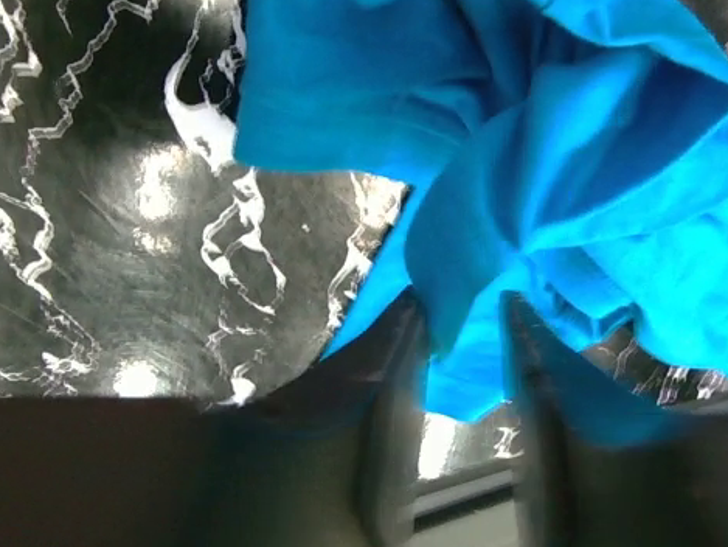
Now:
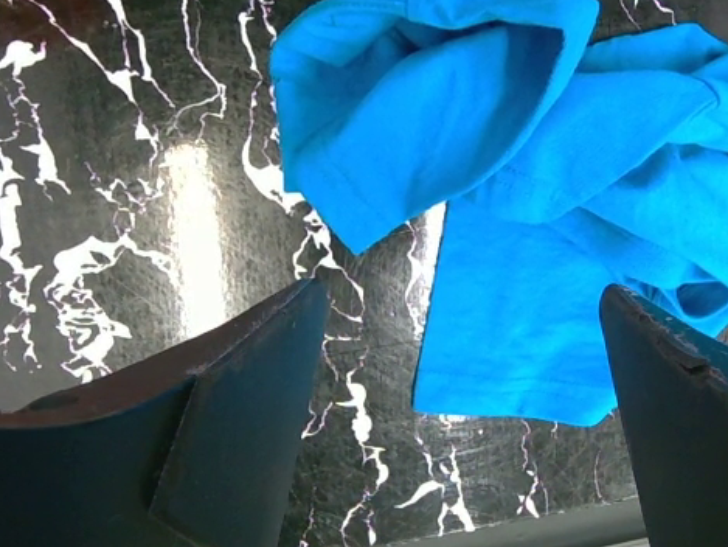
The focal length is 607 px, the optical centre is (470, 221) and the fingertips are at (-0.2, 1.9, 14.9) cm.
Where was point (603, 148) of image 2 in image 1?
[646, 206]
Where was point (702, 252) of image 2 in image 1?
[652, 300]
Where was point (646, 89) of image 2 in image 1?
[709, 160]
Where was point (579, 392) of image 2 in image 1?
[470, 390]
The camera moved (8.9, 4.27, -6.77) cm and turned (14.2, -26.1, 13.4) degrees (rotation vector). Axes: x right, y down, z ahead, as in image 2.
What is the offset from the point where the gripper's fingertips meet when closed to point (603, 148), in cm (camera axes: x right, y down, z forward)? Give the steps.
Same point in image 1: (646, 206)
Lens distortion: small
With the camera's turn undone = (646, 206) rotated by (-14.2, 26.1, -13.4) degrees = (1036, 284)
Shift in x = 1036 − 603 = 433 px
Pixels from centre = 1036 − 470 = 566 px
Depth = (focal length × move right − pixels from centre × move ahead) ÷ shift = (607 × 8.9 − 566 × (-6.77)) ÷ 433 = (5402.3 − (-3831.82)) ÷ 433 = 9234.12 ÷ 433 = 21.3 cm
Right of the camera = (x − centre x) × depth ÷ focal length = (603 − 470) × 21.3 ÷ 607 = 4.7 cm
Down from the camera = (y − centre y) × depth ÷ focal length = (148 − 221) × 21.3 ÷ 607 = -2.6 cm
From the fingertips = (right, down, depth) − fingertips = (4.7, -2.6, 21.3) − (-0.2, 1.9, 14.9) = (4.9, -4.5, 6.4) cm
Between the fingers? no
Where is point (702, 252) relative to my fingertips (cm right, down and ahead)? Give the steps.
Same point in image 1: (652, 300)
Lens distortion: small
With the camera's turn undone = (652, 300) rotated by (-14.2, 26.1, -13.4) degrees = (1104, 411)
Shift in x = 1104 − 702 = 402 px
Pixels from centre = 1104 − 470 = 634 px
Depth = (focal length × move right − pixels from centre × move ahead) ÷ shift = (607 × 8.9 − 634 × (-6.77)) ÷ 402 = (5402.3 − (-4292.18)) ÷ 402 = 9694.48 ÷ 402 = 24.1 cm
Right of the camera = (x − centre x) × depth ÷ focal length = (702 − 470) × 24.1 ÷ 607 = 9.2 cm
Down from the camera = (y − centre y) × depth ÷ focal length = (252 − 221) × 24.1 ÷ 607 = 1.2 cm
From the fingertips = (right, down, depth) − fingertips = (9.2, 1.2, 24.1) − (-0.2, 1.9, 14.9) = (9.4, -0.7, 9.2) cm
Between the fingers? no
